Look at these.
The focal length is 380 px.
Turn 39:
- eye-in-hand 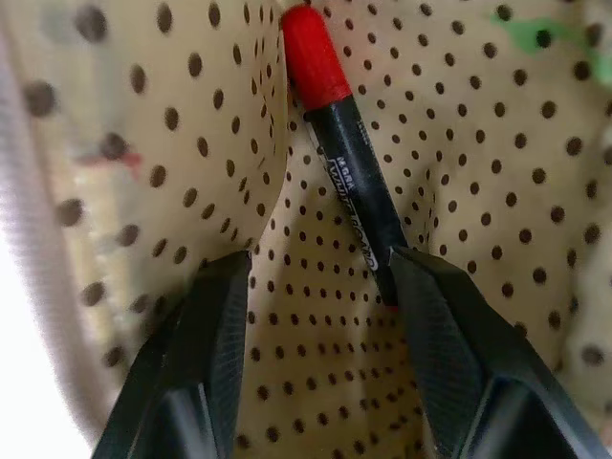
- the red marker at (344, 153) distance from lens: 12 cm
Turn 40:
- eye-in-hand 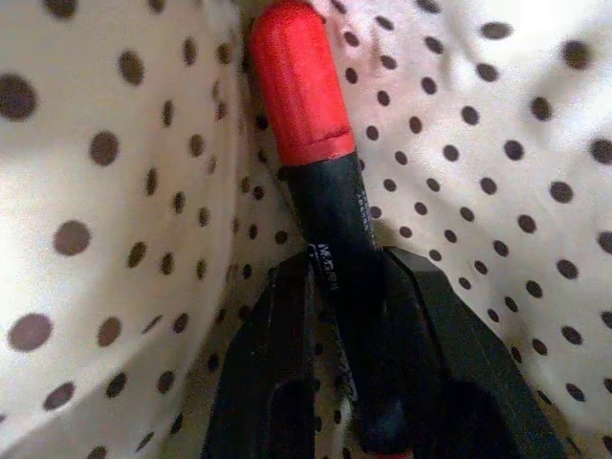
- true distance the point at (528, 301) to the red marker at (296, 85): 8 cm
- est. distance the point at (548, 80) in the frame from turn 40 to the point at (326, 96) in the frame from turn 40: 4 cm
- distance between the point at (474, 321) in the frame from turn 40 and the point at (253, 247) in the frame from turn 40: 6 cm
